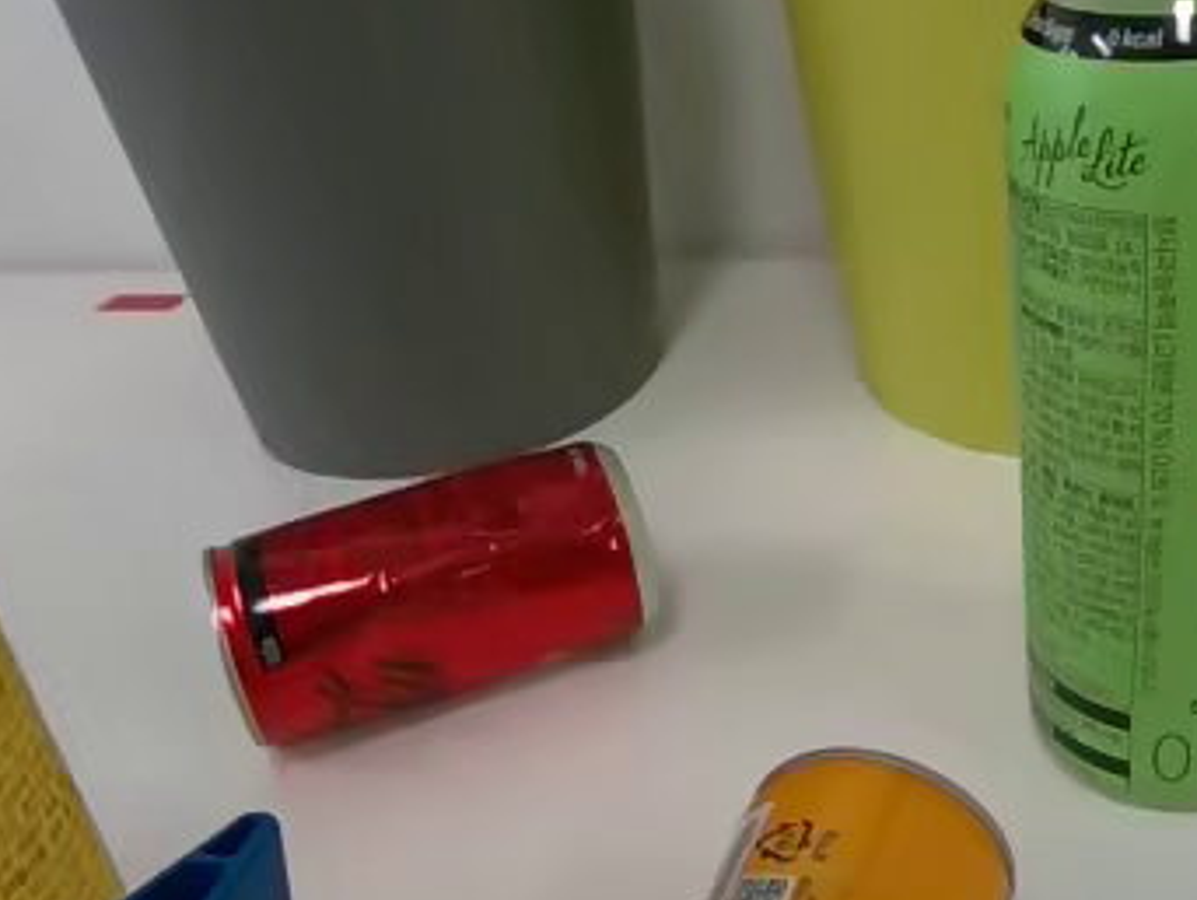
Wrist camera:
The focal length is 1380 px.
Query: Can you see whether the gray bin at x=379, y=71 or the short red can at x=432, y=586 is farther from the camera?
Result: The gray bin.
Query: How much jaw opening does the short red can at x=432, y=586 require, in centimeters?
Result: 5.5 centimeters.
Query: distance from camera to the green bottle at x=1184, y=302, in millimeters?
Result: 236 millimeters.
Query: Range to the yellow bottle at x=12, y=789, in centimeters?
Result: 21.3 centimeters.
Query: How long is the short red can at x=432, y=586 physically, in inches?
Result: 4.0 inches.
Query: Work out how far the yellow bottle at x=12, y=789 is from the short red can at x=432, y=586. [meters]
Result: 0.125 meters.
